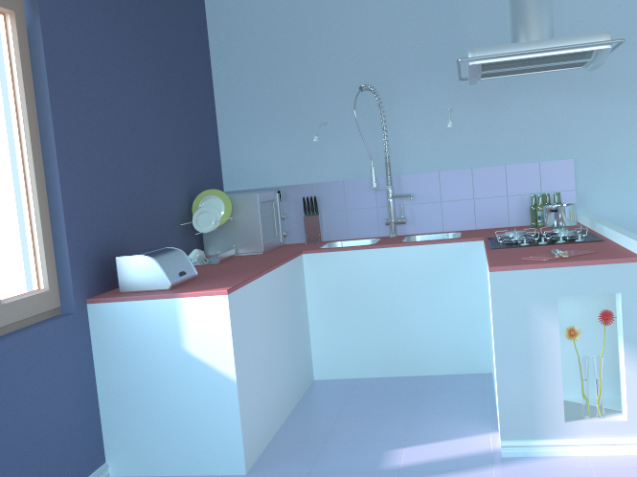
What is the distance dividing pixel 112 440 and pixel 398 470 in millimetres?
1174

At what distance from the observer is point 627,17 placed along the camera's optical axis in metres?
4.99

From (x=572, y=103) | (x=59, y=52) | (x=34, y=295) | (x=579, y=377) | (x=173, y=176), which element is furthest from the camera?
(x=572, y=103)

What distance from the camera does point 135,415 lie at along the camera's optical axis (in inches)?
135

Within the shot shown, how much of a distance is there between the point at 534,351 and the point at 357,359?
166 cm

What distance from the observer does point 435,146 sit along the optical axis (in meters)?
5.23

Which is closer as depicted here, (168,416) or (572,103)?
(168,416)

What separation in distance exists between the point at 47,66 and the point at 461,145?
8.95ft

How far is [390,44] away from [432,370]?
6.49ft

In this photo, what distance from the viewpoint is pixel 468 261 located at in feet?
15.3

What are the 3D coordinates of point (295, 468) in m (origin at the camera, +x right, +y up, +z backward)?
(-0.09, -0.93, -3.39)

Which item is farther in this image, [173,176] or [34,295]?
[173,176]

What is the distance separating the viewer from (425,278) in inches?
186

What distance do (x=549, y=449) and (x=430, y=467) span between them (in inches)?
18.3

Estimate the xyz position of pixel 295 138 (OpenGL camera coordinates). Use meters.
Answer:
(-0.15, 0.63, -5.38)

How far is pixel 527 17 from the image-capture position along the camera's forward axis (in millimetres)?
4021

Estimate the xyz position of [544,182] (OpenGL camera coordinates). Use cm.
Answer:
(134, 33, -513)

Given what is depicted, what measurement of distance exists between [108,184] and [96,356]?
0.78 m

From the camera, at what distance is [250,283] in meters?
3.66

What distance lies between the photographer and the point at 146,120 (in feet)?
13.9

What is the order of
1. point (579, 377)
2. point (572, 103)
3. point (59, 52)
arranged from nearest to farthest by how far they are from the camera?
point (59, 52)
point (579, 377)
point (572, 103)

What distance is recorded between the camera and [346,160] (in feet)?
17.5

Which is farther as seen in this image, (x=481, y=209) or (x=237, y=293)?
(x=481, y=209)
